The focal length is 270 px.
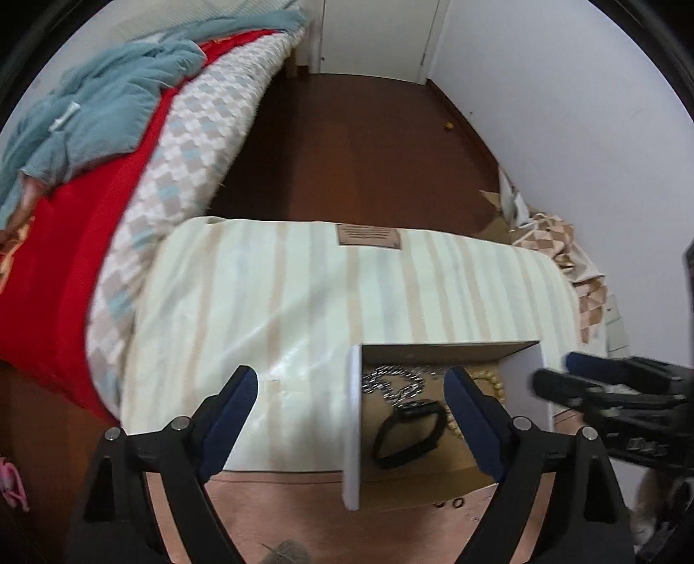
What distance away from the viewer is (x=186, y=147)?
33.0 centimetres

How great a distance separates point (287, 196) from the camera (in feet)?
2.97

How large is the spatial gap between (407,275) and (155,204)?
340mm

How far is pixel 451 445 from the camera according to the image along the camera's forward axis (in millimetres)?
215

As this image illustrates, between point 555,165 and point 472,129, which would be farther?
point 472,129

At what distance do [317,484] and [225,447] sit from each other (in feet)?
0.54

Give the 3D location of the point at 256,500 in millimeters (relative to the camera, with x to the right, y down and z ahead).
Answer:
(-84, 185, 174)

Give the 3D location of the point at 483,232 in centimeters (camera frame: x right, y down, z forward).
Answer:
(43.9, -20.1, 77.1)

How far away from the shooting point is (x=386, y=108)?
1304 mm

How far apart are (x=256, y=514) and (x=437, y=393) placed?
210mm

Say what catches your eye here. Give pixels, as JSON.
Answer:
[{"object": "black band", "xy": [408, 434]}]

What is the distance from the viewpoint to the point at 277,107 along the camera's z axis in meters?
1.19

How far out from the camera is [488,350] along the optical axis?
0.692ft

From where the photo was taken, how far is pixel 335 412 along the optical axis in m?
0.22

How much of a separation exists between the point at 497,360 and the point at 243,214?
87.2 centimetres

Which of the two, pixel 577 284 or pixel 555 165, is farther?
pixel 555 165

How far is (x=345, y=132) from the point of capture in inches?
44.30

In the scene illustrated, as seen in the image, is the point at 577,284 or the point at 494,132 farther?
the point at 494,132
